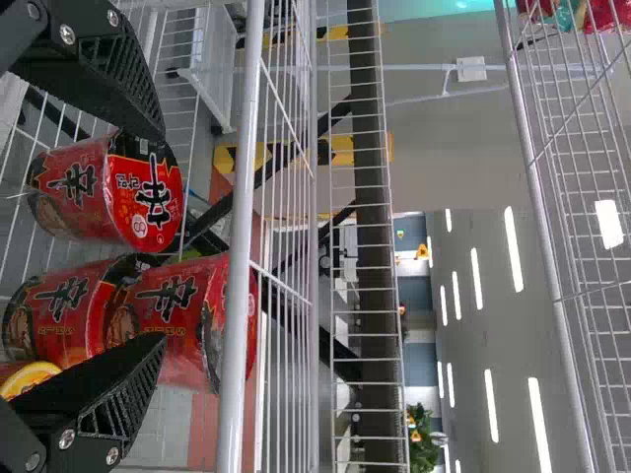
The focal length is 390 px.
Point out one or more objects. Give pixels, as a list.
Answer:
- higher tier [577,345]
- top shelf [532,159]

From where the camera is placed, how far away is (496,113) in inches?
62.91

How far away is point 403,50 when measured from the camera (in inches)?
69.12
